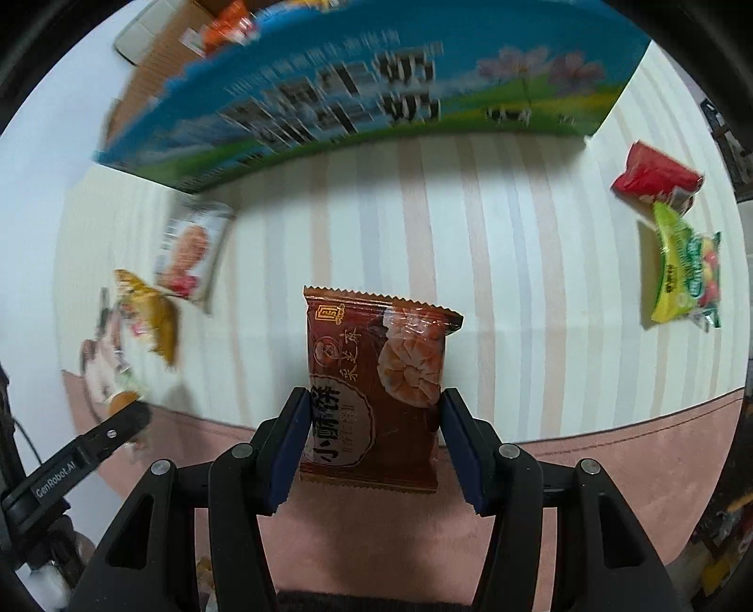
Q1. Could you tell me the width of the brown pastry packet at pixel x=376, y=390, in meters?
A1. It's about 0.050 meters across.

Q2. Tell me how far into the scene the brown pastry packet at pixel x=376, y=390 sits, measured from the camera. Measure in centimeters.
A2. I'd estimate 10.6 centimeters.

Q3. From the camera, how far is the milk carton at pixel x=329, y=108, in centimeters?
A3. Looks like 12.4 centimeters.

